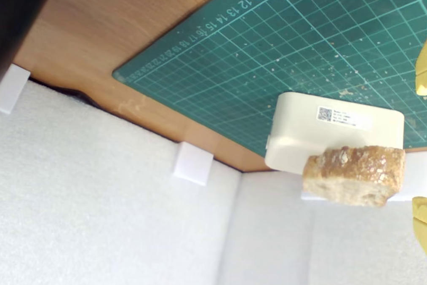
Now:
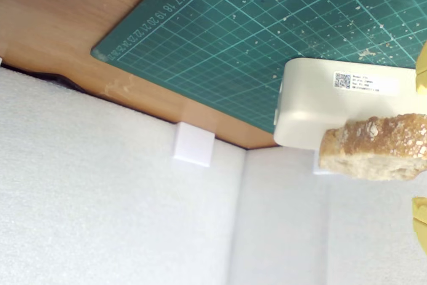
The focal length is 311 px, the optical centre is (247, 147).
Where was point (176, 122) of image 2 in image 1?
[179, 141]
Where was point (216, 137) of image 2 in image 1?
[214, 158]
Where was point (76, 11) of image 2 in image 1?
[105, 39]
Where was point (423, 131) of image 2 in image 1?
[383, 161]
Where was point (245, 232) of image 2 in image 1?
[234, 252]
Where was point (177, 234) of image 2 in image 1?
[169, 247]
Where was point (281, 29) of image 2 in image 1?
[274, 67]
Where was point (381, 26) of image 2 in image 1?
[356, 71]
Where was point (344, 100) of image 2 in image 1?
[325, 131]
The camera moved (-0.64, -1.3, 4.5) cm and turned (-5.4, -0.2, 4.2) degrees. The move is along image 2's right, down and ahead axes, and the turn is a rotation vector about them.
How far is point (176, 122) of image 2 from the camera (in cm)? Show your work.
Same point in image 1: (179, 141)
Lens distortion: small
Without the rotation = (179, 141) rotated by (5.4, 0.2, -4.2) degrees = (178, 117)
Shift in y = 117 − 122 = -5 px, too small to triangulate
Depth ≈ 57.5 cm
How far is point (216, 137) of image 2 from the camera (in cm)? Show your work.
Same point in image 1: (214, 158)
Lens distortion: small
Without the rotation = (214, 158) rotated by (5.4, 0.2, -4.2) degrees = (215, 131)
Shift in y = 131 − 137 = -6 px, too small to triangulate
Depth ≈ 63.9 cm
